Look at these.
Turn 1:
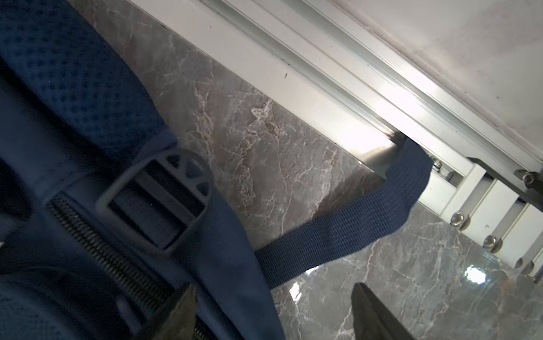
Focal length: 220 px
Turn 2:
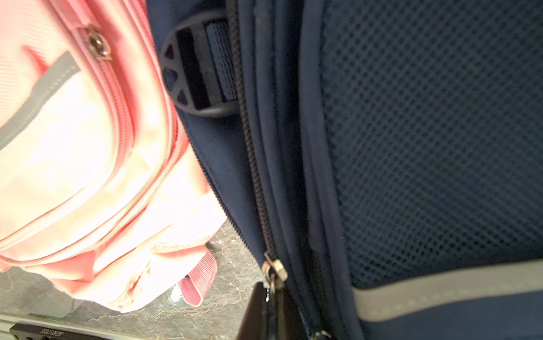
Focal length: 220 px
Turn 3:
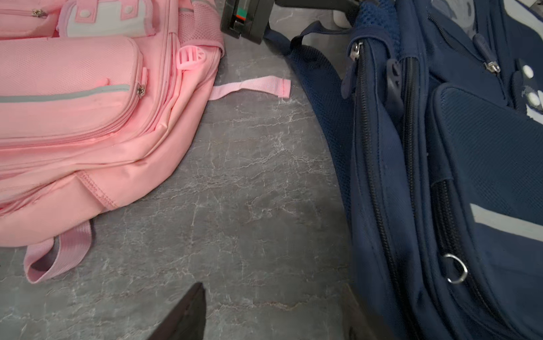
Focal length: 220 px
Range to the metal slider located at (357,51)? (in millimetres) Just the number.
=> 166
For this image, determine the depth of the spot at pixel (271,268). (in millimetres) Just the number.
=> 229
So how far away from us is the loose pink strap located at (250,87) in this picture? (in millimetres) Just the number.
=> 326
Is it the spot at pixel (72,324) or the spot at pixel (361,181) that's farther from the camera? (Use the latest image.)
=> spot at pixel (72,324)
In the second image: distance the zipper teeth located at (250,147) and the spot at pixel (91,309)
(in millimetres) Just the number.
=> 367
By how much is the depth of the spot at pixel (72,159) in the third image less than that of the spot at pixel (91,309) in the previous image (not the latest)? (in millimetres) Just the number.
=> 89
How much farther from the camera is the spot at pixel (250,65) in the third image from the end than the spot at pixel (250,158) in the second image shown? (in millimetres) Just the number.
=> 43
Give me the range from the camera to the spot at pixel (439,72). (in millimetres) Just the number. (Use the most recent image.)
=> 194
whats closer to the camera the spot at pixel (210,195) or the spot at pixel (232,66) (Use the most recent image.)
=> spot at pixel (210,195)
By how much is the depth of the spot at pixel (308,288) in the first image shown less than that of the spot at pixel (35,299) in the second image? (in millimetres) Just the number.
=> 182
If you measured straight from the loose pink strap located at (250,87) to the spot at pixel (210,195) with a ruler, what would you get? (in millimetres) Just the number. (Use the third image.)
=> 158
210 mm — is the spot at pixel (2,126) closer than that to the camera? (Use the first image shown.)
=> yep
